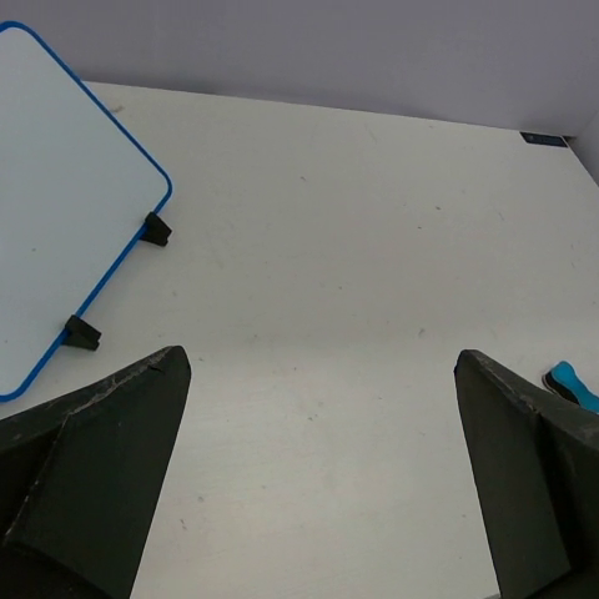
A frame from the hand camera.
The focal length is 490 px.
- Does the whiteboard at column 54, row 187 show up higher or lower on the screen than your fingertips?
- Higher
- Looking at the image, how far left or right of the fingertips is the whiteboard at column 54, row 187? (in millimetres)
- Left by 260 millimetres
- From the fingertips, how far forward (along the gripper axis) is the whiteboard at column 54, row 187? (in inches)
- 11.2 inches
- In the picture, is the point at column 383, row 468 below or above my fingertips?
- Below
